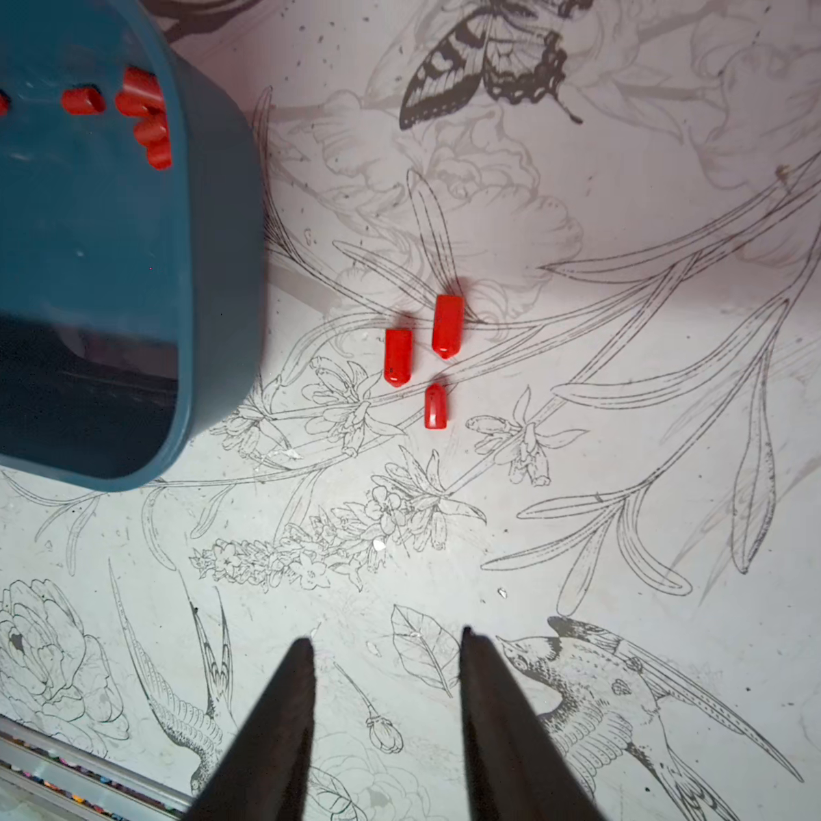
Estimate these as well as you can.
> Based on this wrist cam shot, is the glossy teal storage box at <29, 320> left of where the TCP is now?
yes
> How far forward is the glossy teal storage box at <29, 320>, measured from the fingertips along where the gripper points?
18.7 cm
